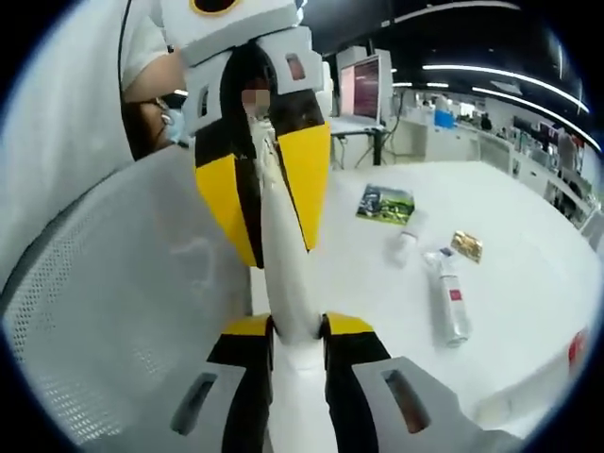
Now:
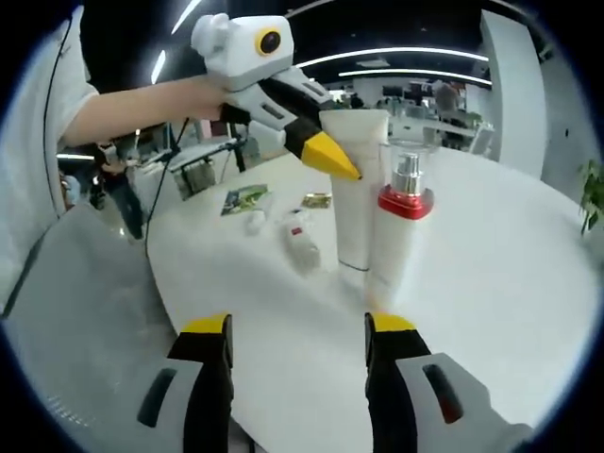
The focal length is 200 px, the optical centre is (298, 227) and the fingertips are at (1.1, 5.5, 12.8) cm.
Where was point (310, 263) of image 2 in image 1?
[457, 343]
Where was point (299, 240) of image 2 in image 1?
[456, 310]
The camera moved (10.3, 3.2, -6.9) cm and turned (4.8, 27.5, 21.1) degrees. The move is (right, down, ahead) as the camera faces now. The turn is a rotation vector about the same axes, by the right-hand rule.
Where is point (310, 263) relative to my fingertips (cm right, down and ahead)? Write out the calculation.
Same point in image 1: (457, 343)
Lens distortion: too large to triangulate
Estimated depth: about 26.3 cm
Right of the camera = (x - centre x) * depth / focal length = (310 - 298) * 26.3 / 200 = 1.6 cm
Down from the camera = (y - centre y) * depth / focal length = (263 - 227) * 26.3 / 200 = 4.7 cm
From the fingertips = (right, down, depth) - fingertips = (1.6, 4.7, 26.3) - (1.1, 5.5, 12.8) = (0.5, -0.8, 13.5) cm
Between the fingers? no
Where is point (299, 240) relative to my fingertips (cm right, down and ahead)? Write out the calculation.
Same point in image 1: (456, 310)
Lens distortion: too large to triangulate
Estimated depth: about 27.2 cm
Right of the camera = (x - centre x) * depth / focal length = (299 - 298) * 27.2 / 200 = 0.1 cm
Down from the camera = (y - centre y) * depth / focal length = (240 - 227) * 27.2 / 200 = 1.8 cm
From the fingertips = (right, down, depth) - fingertips = (0.1, 1.8, 27.2) - (1.1, 5.5, 12.8) = (-1.0, -3.7, 14.4) cm
Between the fingers? no
